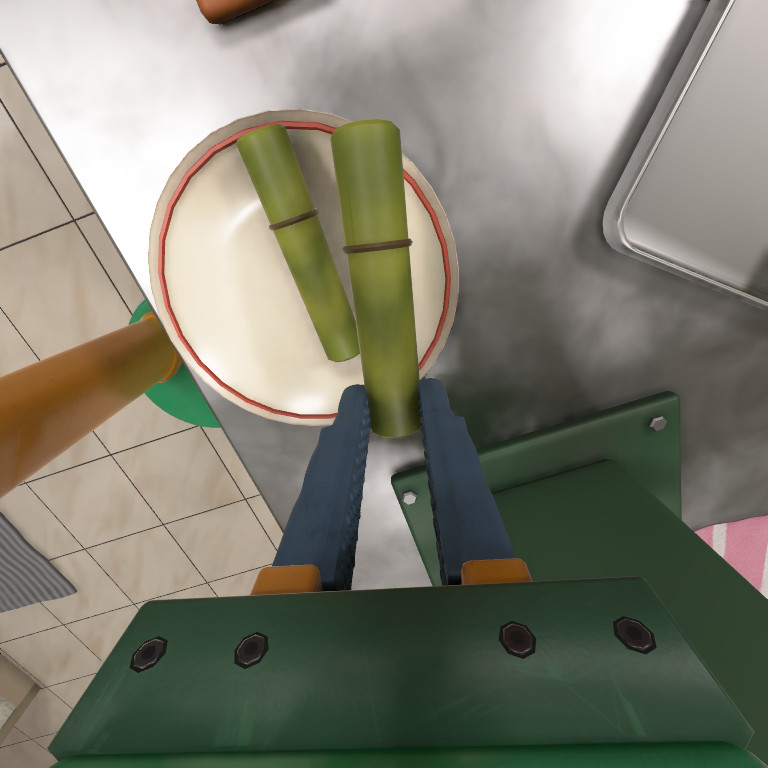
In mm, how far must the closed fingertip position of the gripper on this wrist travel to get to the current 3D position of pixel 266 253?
117

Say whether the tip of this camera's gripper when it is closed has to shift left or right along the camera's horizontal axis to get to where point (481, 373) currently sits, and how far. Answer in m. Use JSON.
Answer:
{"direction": "right", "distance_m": 0.062}

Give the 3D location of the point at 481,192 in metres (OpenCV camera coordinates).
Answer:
(0.055, -0.108, 0.207)

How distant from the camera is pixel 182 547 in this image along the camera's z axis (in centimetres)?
130.3

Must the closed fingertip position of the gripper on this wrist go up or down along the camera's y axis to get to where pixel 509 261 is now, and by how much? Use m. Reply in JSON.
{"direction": "up", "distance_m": 0.081}

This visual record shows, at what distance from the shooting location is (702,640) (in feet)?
0.508

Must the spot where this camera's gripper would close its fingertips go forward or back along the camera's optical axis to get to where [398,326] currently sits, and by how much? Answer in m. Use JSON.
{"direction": "back", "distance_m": 0.029}

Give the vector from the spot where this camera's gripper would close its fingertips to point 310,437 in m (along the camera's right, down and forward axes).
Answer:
(-0.057, 0.032, 0.095)

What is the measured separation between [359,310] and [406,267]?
0.93 inches

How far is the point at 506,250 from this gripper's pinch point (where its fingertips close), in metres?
0.122

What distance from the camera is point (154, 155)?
0.634 feet

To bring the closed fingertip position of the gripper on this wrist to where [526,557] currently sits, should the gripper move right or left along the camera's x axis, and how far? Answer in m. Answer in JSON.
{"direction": "right", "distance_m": 0.078}

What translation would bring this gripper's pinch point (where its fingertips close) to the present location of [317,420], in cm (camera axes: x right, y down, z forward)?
(-4.8, 1.7, 6.9)

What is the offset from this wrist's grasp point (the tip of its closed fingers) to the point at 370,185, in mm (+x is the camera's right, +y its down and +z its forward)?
(-9, -72, -47)

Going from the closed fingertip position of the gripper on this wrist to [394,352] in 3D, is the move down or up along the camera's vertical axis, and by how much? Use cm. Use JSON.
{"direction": "up", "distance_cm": 1.9}

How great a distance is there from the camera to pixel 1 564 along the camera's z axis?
1.287m

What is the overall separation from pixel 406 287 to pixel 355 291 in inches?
0.76

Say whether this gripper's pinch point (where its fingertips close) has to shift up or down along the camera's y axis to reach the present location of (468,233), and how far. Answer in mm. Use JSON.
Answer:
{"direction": "up", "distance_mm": 95}

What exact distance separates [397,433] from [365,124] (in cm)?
11.0

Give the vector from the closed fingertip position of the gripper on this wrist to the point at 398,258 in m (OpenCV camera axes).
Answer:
(0.001, -0.052, -0.036)
